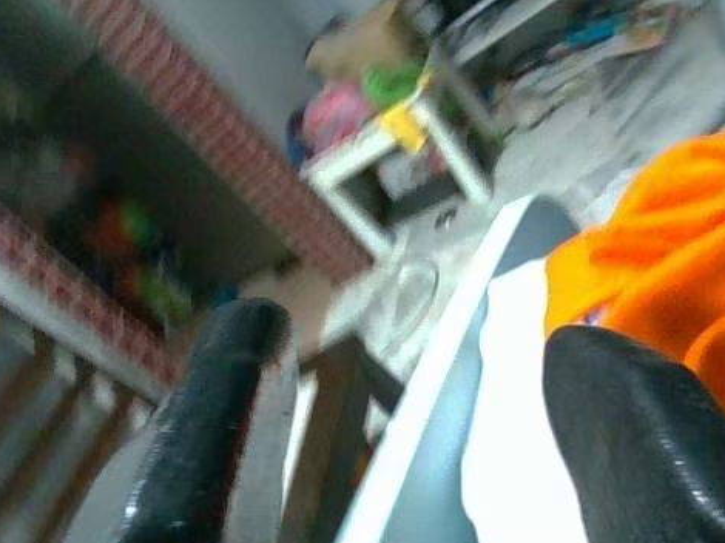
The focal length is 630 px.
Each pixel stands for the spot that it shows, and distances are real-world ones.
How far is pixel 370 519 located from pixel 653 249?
0.197 metres

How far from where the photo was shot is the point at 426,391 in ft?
1.210

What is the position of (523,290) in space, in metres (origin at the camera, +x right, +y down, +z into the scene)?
(0.099, 0.012, 0.376)

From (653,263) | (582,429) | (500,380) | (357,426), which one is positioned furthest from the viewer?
(357,426)

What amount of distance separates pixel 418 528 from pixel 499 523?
6.3cm

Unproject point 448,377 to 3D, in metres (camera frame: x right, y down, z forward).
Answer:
(0.052, 0.064, 0.373)

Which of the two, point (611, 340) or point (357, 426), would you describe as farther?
point (357, 426)

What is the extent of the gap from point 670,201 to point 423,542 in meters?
0.219

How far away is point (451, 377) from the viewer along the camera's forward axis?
1.229ft

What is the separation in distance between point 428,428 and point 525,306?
0.092 meters

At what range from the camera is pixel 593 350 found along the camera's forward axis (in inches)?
3.39

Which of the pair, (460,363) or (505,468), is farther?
(460,363)

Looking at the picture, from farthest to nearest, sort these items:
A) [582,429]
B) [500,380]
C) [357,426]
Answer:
[357,426], [500,380], [582,429]

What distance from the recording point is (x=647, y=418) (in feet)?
0.220

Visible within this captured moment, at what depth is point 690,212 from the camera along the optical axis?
0.275 meters

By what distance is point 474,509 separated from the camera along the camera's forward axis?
303 millimetres

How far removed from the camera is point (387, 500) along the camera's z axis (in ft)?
1.082

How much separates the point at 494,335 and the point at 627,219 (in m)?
0.107

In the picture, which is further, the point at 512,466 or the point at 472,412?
the point at 472,412

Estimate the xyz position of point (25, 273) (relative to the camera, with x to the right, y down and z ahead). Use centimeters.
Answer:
(-58.4, 0.5, 109.7)

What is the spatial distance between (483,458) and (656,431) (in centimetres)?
26.6

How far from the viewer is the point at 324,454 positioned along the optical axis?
0.779m

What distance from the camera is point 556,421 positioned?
101 millimetres
